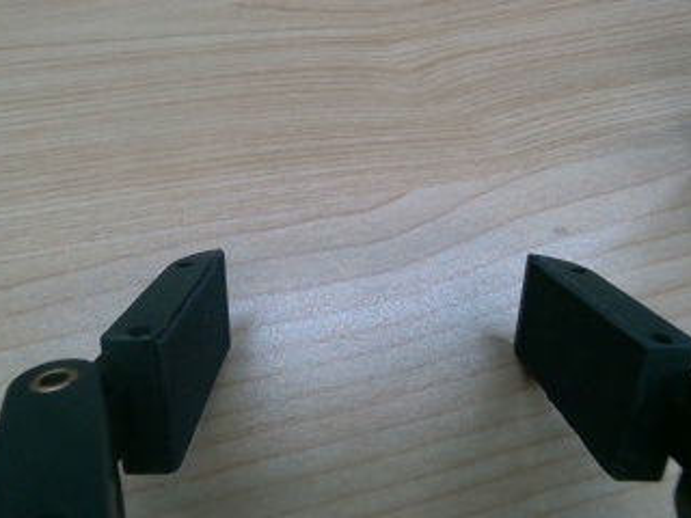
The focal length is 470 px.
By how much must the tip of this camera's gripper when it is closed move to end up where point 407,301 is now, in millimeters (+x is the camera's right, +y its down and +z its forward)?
(9, 4, 0)

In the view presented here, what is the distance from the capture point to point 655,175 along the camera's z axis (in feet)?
0.443

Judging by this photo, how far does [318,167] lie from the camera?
0.132 meters

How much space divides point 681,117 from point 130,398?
16.9cm

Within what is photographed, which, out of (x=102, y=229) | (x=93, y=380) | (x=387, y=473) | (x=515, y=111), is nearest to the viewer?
(x=93, y=380)

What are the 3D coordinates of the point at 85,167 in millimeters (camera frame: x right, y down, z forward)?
(-74, -26, 129)

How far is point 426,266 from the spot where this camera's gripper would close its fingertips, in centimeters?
1.6

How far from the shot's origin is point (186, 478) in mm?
92

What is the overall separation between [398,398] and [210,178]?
7.7 cm

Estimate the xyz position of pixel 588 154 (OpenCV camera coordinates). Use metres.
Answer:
(0.071, -0.030, 0.138)

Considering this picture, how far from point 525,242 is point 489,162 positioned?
0.089 ft

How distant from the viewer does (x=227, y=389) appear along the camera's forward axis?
101 mm

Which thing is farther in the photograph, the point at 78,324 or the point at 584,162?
the point at 584,162

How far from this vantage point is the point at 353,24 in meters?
0.164

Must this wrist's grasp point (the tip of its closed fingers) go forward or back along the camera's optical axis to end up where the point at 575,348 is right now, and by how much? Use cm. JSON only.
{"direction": "back", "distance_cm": 3.7}

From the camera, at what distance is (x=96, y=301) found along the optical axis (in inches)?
4.32

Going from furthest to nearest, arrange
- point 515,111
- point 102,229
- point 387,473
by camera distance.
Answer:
point 515,111 > point 102,229 > point 387,473

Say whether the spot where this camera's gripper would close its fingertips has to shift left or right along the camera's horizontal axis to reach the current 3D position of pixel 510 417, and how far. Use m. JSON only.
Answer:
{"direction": "right", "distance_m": 0.029}

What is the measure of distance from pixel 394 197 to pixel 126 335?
0.083m

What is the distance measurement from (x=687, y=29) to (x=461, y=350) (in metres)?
0.152

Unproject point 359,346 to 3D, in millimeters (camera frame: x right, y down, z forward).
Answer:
(3, 20, 107)

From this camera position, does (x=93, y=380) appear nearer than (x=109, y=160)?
Yes

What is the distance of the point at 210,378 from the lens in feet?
0.267

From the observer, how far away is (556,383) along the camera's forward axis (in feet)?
0.267

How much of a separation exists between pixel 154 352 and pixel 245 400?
42 millimetres

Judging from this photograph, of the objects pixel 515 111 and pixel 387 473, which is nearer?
pixel 387 473

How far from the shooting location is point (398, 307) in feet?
0.369
